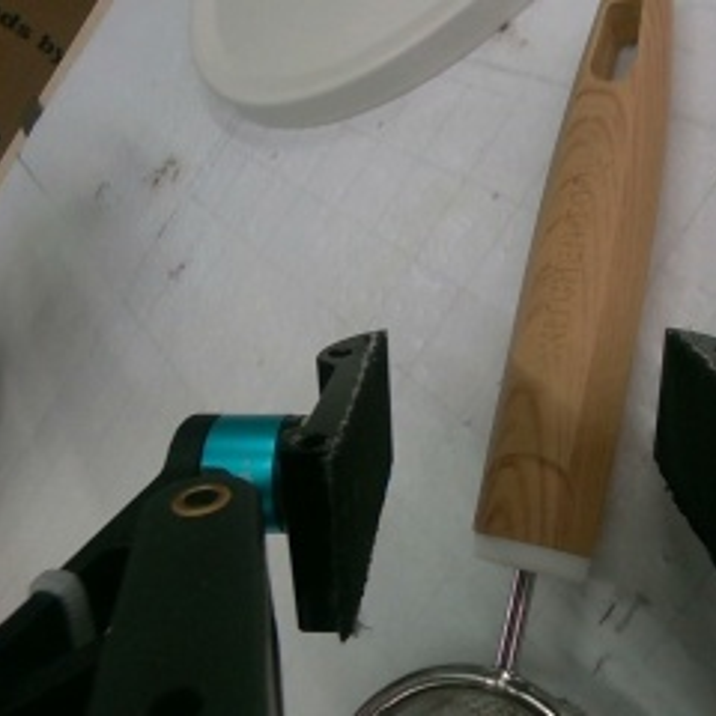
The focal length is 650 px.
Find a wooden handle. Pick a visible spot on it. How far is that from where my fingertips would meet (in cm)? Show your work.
Where the fingertips would meet: at (510, 395), depth ≈ 11.2 cm
Wooden handle: at (559, 419), depth ≈ 11.3 cm
Ahead = object depth - fingertip depth = 11.3 - 11.2 = 0.1 cm
Right of the fingertips ≈ 0.9 cm
Down from the fingertips ≈ 0.4 cm
Total distance = √(ahead² + right² + down²) = √(0.1² + 0.9² + 0.4²) = 1.0 cm
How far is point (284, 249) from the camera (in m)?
0.196
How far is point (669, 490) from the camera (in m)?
0.110
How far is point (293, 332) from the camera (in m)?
0.180
